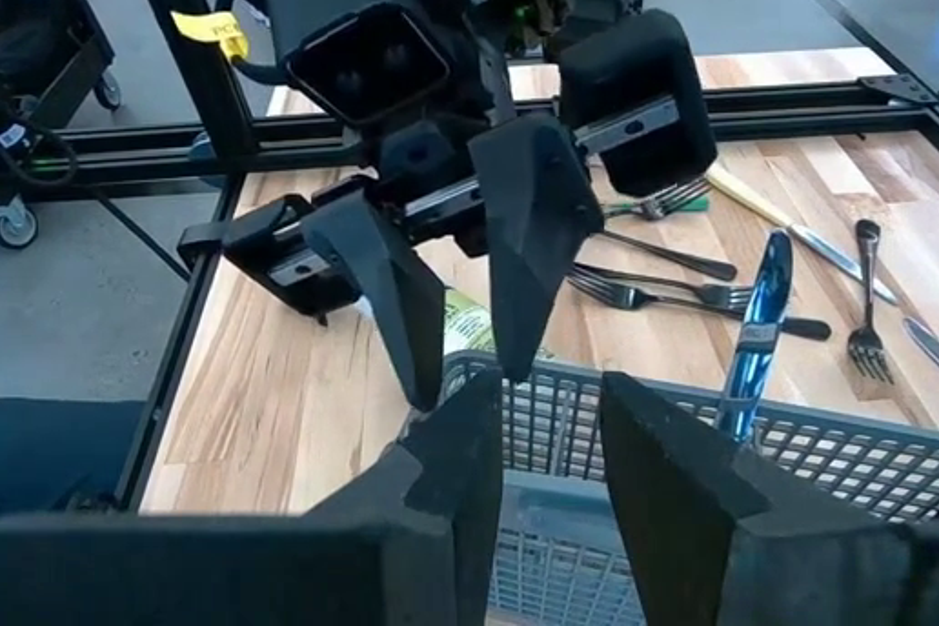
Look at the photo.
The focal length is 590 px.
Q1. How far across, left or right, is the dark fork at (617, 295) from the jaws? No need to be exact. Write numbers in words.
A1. Eight centimetres to the right.

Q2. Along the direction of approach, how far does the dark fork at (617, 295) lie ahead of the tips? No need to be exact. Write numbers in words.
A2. Thirty-six centimetres.

